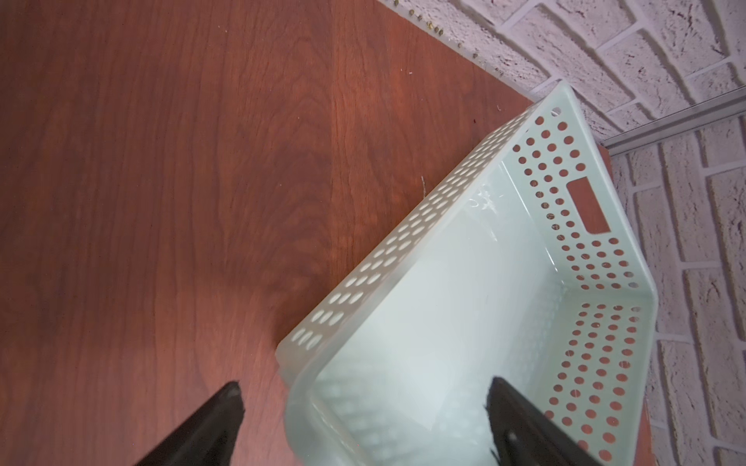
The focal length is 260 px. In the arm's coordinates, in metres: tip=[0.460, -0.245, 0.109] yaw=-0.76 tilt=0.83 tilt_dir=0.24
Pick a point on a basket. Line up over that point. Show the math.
Basket: at (498, 285)
Going straight down, the gripper lands at: (299, 344)
Gap right in the image ≈ 0.209 m
Gap up in the image ≈ 0.037 m
Image right, in the arm's axes = (cos(yaw), sin(yaw)) = (cos(-0.76), sin(-0.76)) = (0.725, -0.689)
Image up, in the arm's axes = (-sin(yaw), cos(yaw)) = (0.689, 0.725)
Move = gap right × image right + gap up × image up = 0.209 × (0.725, -0.689) + 0.037 × (0.689, 0.725) = (0.177, -0.117) m
Goal = tip + move = (0.460, -0.245) + (0.177, -0.117) = (0.637, -0.362) m
Length of the move = √(0.177² + (-0.117)²) = 0.212 m
Lined up already (within 0.02 m)? 0.212 ≥ 0.02, so no
